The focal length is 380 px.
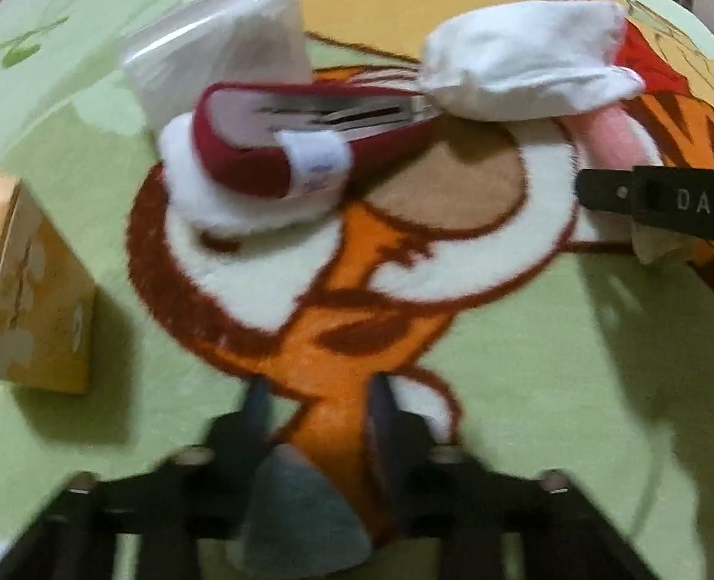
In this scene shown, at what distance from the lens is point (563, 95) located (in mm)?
136

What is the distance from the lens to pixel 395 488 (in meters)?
0.077

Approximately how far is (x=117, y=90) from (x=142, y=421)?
0.189 meters

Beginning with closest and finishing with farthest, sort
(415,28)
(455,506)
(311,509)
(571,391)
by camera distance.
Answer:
(455,506)
(311,509)
(571,391)
(415,28)

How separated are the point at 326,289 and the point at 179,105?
3.70 inches

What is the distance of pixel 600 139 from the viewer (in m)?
0.150

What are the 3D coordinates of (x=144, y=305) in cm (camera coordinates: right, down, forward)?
(-7.7, 0.6, 12.2)

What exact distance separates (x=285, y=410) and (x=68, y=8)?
47.8 cm

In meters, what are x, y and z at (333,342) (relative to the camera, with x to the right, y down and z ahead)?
(-0.007, 0.017, 0.120)

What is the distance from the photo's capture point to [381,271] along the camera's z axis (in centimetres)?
13.0

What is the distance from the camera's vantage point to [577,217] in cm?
14.4

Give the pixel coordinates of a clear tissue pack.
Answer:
[218, 46]

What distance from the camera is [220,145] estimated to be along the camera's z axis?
0.100m

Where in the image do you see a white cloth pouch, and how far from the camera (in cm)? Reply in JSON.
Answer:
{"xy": [522, 58], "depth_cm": 12.4}

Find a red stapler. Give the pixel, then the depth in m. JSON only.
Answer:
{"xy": [292, 145], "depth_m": 0.110}

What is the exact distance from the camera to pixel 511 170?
0.495 ft

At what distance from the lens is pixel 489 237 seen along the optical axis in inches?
5.40

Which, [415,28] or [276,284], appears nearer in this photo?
[276,284]

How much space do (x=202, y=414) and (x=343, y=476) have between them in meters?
0.048
